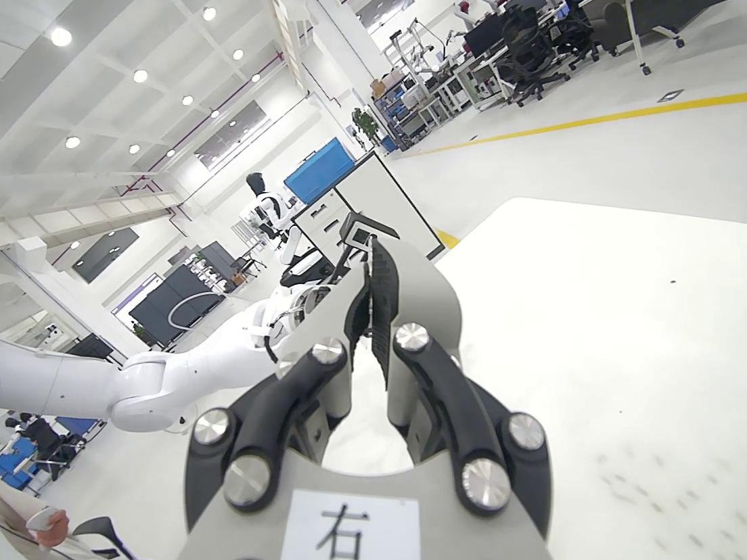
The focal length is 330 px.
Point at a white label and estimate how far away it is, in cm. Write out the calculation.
Position in the image: (335, 534)
Edges: (286, 530), (419, 542)
Span in pixels = √((419 − 286)² + (542 − 530)²) = 134 px
Physical span ≈ 2.2 cm
Distance = focal length × physical span ÷ span in pixels = 330 × 2.2 ÷ 134 = 5.4 cm
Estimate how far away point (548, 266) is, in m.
0.468
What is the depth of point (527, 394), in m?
0.346
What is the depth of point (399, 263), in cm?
10.4
